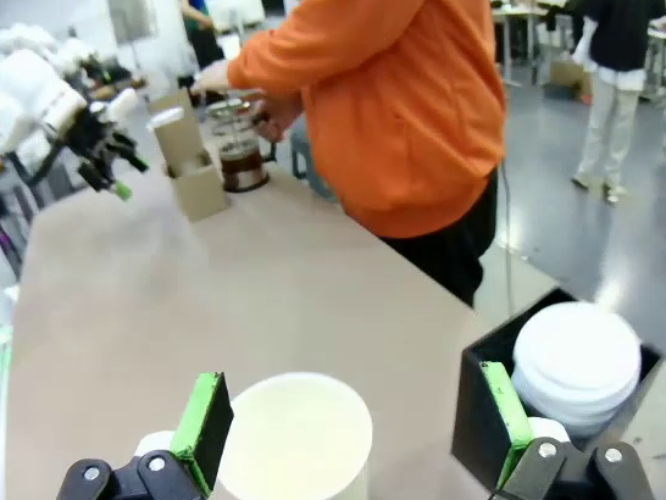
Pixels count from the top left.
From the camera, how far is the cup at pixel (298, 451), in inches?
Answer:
Approximately 9.5 in.
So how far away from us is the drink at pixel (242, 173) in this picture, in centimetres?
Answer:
Approximately 85.6 cm.
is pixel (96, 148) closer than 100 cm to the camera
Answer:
Yes.
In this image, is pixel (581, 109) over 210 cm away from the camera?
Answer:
Yes.
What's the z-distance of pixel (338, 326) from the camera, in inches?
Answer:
Approximately 20.5 in.
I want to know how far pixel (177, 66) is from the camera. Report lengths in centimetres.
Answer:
Approximately 578.6 cm.
